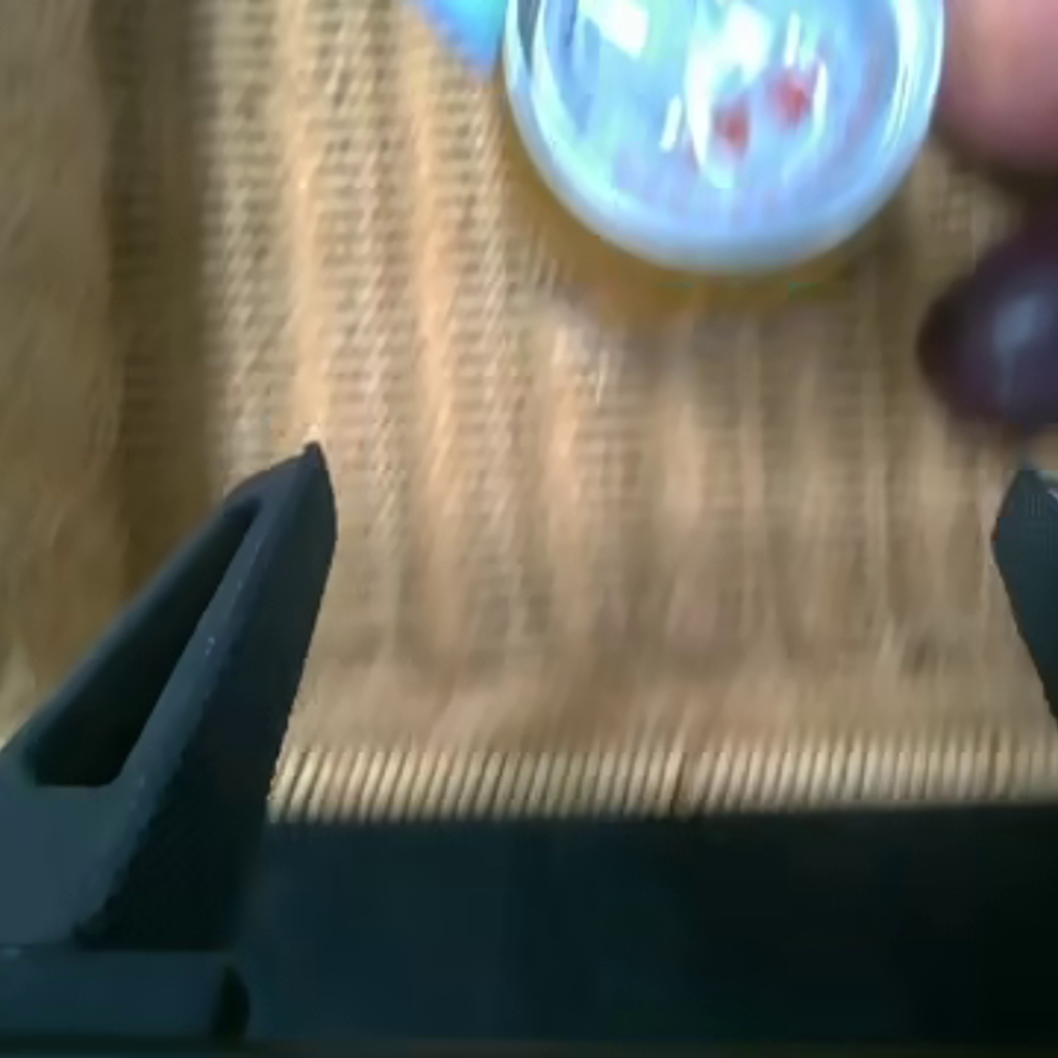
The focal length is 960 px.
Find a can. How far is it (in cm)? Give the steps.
Pixel: (721, 116)
Endpoints: (518, 138), (927, 138)
Size in pixels = 927 - 518 = 409 px
Real size ≈ 5.7 cm
Distance from the camera = focal length * real size / size in pixels = 960 * 5.7 / 409 = 13.4 cm
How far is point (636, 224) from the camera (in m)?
0.133
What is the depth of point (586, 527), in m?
0.228
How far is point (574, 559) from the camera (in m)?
0.228
